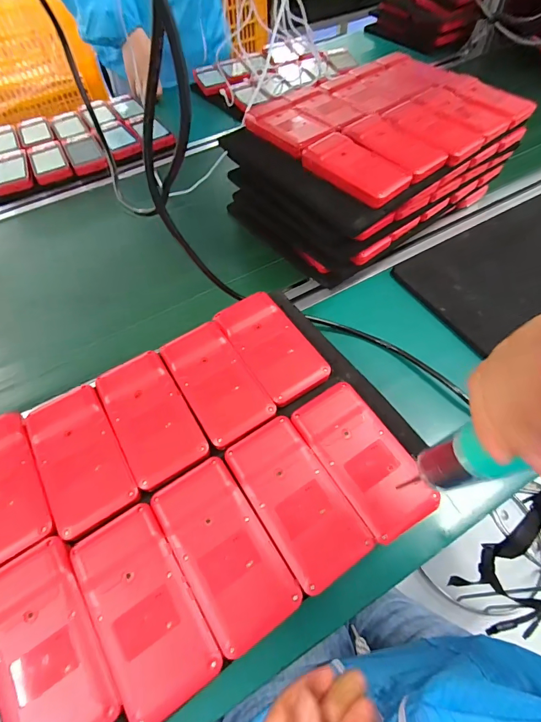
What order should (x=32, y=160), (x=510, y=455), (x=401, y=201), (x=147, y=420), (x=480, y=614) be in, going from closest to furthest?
(x=510, y=455), (x=147, y=420), (x=401, y=201), (x=32, y=160), (x=480, y=614)

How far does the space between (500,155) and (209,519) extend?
62.1 centimetres

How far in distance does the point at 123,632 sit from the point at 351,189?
0.450 metres

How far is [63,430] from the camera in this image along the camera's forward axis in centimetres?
31.0

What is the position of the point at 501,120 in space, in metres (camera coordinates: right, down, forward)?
(0.298, -0.310, 0.471)

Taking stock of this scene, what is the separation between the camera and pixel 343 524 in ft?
0.891

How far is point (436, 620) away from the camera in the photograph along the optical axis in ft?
1.425

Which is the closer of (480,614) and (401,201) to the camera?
(401,201)

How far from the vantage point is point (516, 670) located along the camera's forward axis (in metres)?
0.310

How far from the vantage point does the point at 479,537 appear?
2.876ft

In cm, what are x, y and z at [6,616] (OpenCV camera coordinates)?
(-17.4, 16.8, 24.1)

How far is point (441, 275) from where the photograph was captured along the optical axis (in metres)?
0.519

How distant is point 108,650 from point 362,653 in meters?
0.284

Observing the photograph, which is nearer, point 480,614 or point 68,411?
point 68,411

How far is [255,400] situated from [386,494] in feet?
0.424

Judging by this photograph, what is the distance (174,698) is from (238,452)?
6.10 inches

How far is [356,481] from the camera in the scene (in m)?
0.284

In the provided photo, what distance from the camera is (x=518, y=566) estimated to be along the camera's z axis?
0.832 m

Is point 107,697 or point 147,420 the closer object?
point 107,697

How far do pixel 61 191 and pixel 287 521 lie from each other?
739 mm

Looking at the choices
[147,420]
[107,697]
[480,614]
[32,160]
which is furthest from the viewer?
[480,614]

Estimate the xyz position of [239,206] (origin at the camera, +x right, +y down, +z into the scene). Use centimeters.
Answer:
(-4.9, -24.6, 58.4)

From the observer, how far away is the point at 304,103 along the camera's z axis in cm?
50.8
